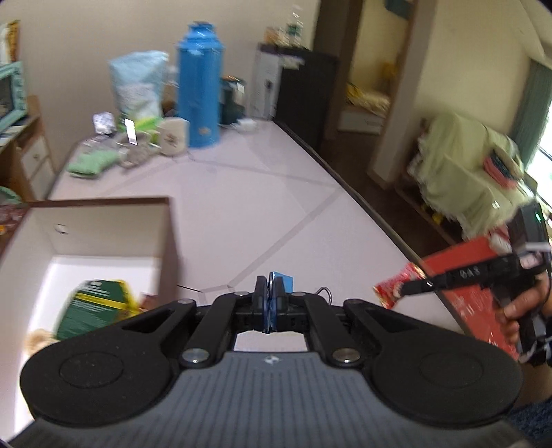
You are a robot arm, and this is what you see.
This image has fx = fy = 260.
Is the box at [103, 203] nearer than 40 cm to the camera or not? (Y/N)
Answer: Y
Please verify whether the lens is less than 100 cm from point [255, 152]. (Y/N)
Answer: Y
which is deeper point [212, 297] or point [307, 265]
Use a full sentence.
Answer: Looking at point [212, 297] and point [307, 265], the one further back is point [307, 265].
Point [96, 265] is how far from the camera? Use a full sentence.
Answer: The depth of point [96, 265] is 33.7 cm.
